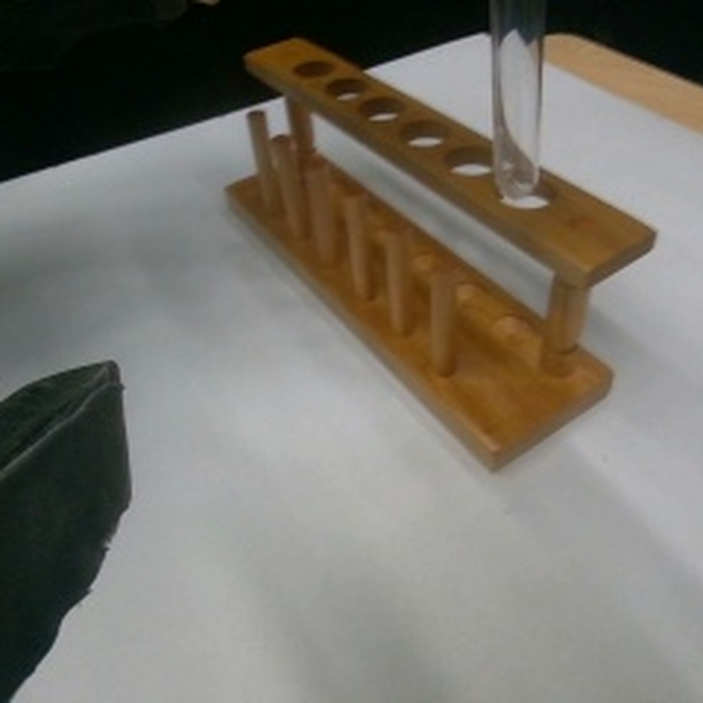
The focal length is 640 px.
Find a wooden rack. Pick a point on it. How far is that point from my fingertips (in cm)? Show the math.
Where the fingertips would meet: pixel (421, 387), depth: about 11.2 cm
Wooden rack: pixel (493, 364), depth: about 27.1 cm
Forward = object depth - fingertip depth = 27.1 - 11.2 = 15.9 cm
Right of the fingertips: about 4.3 cm
Down from the fingertips: about 0.0 cm
Total distance = sqrt(forward^2 + right^2 + down^2) = sqrt(15.9^2 + 4.3^2 + 0.0^2) = 16.5 cm
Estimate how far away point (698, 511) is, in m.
0.235
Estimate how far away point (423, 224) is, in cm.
37.1
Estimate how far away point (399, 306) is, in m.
0.276
